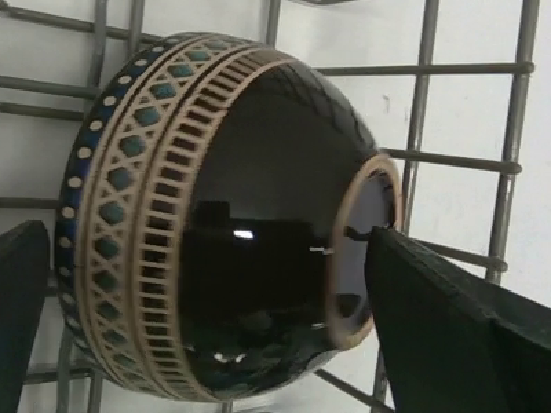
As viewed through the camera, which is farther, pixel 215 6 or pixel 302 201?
pixel 215 6

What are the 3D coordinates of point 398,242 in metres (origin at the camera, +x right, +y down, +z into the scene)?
(0.026, 0.007, 0.131)

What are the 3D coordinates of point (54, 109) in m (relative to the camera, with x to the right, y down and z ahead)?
(-0.070, -0.031, 0.182)

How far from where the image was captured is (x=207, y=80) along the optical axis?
139mm

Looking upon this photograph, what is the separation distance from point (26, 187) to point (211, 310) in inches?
3.33

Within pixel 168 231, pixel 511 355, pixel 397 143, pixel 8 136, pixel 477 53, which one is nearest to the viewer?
pixel 511 355

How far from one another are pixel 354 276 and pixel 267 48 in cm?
6.2

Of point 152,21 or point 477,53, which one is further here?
point 477,53

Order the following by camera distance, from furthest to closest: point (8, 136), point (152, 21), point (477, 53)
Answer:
point (477, 53), point (152, 21), point (8, 136)

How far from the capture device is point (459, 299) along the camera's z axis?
0.098 metres

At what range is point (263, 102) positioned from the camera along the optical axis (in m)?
0.140

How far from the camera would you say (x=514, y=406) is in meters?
0.081

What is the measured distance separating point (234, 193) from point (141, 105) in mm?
31

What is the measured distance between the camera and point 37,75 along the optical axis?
0.582ft

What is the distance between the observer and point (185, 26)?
0.207 meters

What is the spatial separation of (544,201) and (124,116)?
321 mm

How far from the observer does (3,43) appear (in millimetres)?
169

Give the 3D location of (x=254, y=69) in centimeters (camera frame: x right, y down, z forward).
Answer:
(-0.5, -3.4, 14.4)

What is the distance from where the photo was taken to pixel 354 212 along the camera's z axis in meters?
0.147

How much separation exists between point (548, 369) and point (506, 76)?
300mm

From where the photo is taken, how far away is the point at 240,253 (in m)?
0.132

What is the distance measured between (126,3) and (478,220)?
0.236 m
